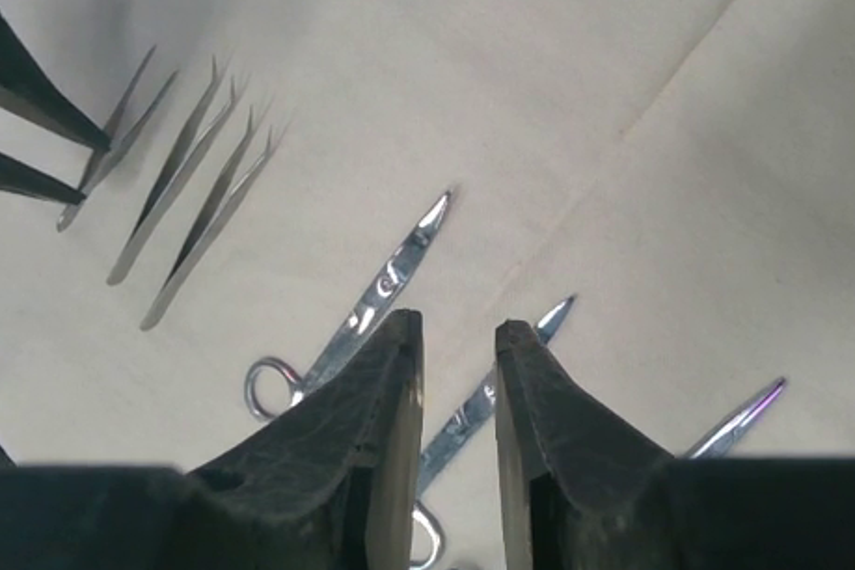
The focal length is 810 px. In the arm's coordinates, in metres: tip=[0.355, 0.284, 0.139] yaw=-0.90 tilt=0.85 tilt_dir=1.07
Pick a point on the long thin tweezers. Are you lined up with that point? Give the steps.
Long thin tweezers: at (187, 153)
Where the gripper would land if lowered vertically: (614, 257)
Offset right in the picture ≈ -0.178 m
Offset up in the picture ≈ 0.034 m
Picture right, in the arm's axes = (cos(yaw), sin(yaw)) = (cos(-0.90), sin(-0.90)) = (0.622, -0.783)
Picture up, in the arm's axes = (-sin(yaw), cos(yaw)) = (0.783, 0.622)
Move = offset right * picture right + offset up * picture up = -0.178 * (0.622, -0.783) + 0.034 * (0.783, 0.622) = (-0.084, 0.161) m
Goal = tip + move = (0.355, 0.284) + (-0.084, 0.161) = (0.271, 0.445) m
Length of the move = sqrt((-0.084)^2 + 0.161^2) = 0.182 m
Lined up (within 0.02 m)? 0.182 >= 0.02, so no
